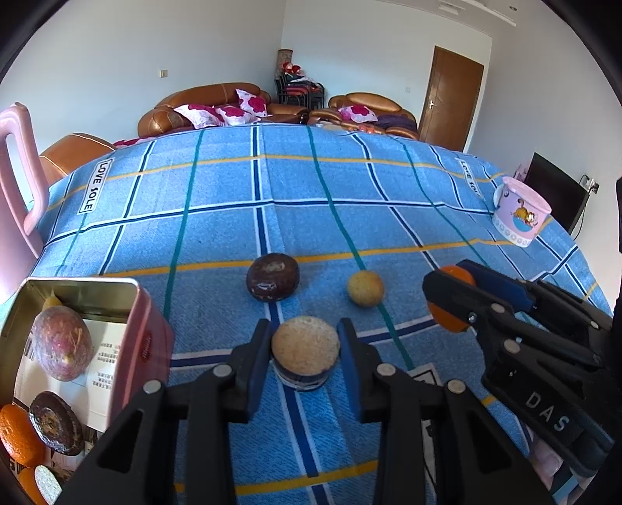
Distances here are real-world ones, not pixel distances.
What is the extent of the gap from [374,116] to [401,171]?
10.423 ft

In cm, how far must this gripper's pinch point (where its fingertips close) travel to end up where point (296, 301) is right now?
3.7

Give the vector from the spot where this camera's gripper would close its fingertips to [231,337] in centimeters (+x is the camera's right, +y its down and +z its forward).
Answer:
(-4.6, 1.1, 0.9)

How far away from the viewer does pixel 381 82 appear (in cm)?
285.9

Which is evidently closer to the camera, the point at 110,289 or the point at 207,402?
the point at 207,402

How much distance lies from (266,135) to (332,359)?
0.298 metres

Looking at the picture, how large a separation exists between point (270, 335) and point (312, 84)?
13.410 feet

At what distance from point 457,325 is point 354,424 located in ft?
0.260

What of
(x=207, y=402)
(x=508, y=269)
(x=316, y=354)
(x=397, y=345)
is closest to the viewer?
(x=207, y=402)

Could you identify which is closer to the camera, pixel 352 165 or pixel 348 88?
pixel 352 165

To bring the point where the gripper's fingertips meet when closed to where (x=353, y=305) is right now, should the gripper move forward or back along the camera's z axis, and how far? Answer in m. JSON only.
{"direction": "forward", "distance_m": 0.037}

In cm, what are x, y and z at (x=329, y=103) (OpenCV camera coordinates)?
(40.3, -253.7, 308.4)

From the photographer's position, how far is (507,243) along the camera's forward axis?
0.265 meters

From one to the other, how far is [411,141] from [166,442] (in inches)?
17.96

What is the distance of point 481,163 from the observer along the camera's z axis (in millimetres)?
378

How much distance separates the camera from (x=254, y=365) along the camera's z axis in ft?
0.276

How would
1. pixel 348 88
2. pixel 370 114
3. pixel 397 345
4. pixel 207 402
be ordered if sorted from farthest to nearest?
1. pixel 348 88
2. pixel 370 114
3. pixel 397 345
4. pixel 207 402

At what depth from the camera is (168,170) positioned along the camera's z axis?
245 mm

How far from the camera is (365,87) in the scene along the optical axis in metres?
3.006

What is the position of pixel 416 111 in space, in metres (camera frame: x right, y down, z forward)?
(1.862, -2.552, 3.001)

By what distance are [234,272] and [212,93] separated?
285.1 cm

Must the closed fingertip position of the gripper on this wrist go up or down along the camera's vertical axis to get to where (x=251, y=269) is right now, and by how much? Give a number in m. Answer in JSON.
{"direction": "up", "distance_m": 0.032}

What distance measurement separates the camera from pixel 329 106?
3.075 m

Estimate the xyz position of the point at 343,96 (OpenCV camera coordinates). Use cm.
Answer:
(62.1, -263.7, 299.1)

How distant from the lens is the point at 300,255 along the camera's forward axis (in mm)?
199

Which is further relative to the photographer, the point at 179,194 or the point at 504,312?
the point at 179,194

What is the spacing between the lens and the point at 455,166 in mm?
345
